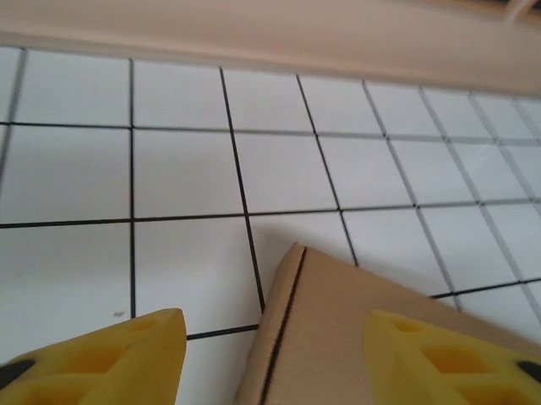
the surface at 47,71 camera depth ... 32.9 centimeters
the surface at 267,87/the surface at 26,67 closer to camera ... The surface at 26,67
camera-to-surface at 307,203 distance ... 33.9 centimeters
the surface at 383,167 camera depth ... 39.4 centimeters
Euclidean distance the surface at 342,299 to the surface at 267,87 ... 26.9 centimeters
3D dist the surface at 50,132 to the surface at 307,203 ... 24.7 centimeters
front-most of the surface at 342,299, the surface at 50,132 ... The surface at 342,299
